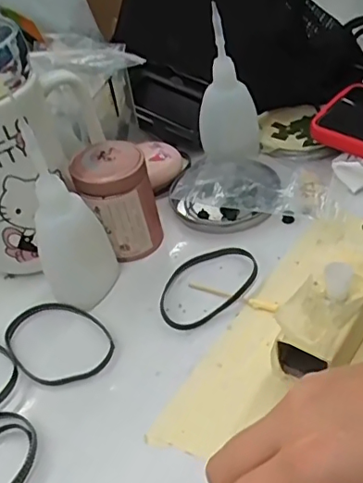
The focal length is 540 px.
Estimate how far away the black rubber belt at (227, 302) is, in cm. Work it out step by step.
Edge pixels: (161, 317), (250, 253)
True size ≈ 6.8 cm
Apparent size = √((250 − 161)² + (317 − 253)²) = 110 px
Depth = focal length × true size / apparent size = 540 × 6.8 / 110 = 33.4 cm
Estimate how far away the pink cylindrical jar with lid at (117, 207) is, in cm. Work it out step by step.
Edge pixels: (99, 142), (138, 259)
True size ≈ 7.9 cm
Apparent size = √((138 − 99)² + (259 − 142)²) = 123 px
Depth = focal length × true size / apparent size = 540 × 7.9 / 123 = 34.7 cm
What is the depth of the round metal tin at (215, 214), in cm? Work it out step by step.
Edge pixels: (176, 177), (279, 183)
True size ≈ 7.5 cm
Apparent size = √((279 − 176)² + (183 − 177)²) = 103 px
Depth = focal length × true size / apparent size = 540 × 7.5 / 103 = 39.3 cm
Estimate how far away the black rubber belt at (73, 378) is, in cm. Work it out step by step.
Edge pixels: (5, 343), (114, 343)
True size ≈ 6.2 cm
Apparent size = 114 − 5 = 109 px
Depth = focal length × true size / apparent size = 540 × 6.2 / 109 = 30.7 cm
